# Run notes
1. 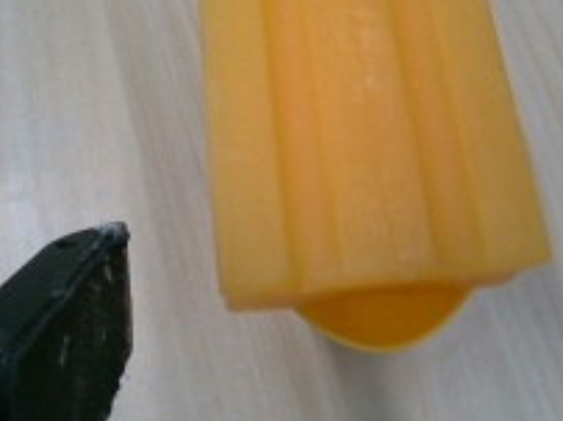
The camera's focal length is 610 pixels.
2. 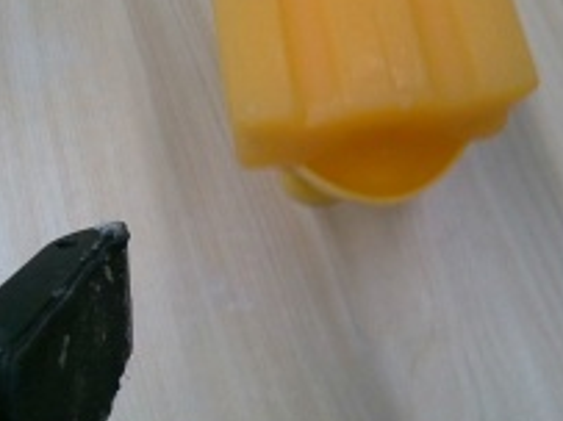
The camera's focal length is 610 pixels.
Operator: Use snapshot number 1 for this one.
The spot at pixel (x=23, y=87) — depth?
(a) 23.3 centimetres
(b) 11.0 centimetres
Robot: a
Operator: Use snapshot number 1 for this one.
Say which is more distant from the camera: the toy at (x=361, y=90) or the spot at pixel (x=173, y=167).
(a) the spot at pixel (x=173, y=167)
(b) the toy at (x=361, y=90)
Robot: a
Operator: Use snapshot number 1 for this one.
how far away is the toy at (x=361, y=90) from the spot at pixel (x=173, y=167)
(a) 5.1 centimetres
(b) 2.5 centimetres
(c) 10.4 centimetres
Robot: c
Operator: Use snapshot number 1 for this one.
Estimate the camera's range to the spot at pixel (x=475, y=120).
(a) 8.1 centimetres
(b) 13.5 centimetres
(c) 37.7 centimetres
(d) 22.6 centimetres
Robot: b
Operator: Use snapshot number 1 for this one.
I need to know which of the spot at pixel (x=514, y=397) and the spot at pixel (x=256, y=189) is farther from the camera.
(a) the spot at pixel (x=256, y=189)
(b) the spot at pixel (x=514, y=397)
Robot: b
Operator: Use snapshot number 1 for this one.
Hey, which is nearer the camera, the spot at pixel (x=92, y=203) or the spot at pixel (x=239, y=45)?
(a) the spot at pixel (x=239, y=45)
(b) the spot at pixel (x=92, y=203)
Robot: a
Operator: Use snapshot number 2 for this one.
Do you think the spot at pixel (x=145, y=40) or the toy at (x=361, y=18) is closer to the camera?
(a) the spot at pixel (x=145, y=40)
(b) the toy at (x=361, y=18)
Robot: b
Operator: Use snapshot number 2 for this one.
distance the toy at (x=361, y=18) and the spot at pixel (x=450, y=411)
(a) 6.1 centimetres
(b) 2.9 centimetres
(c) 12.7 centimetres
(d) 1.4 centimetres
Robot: c
